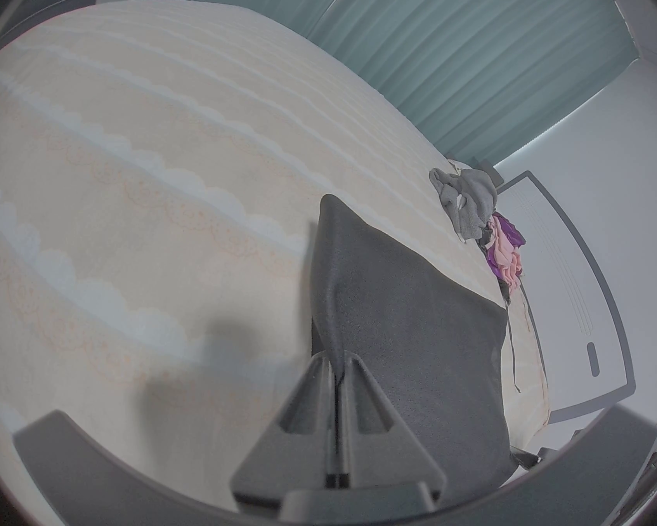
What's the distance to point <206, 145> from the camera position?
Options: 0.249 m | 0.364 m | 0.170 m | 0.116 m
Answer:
0.116 m
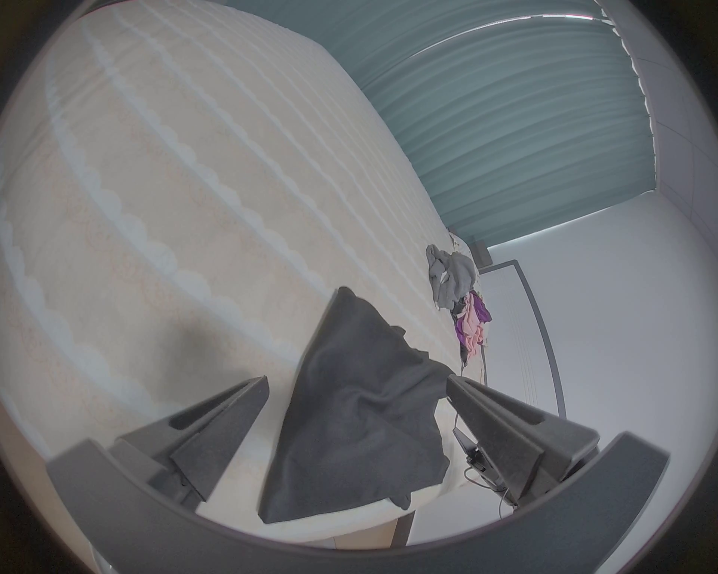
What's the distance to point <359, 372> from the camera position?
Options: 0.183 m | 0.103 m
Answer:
0.183 m
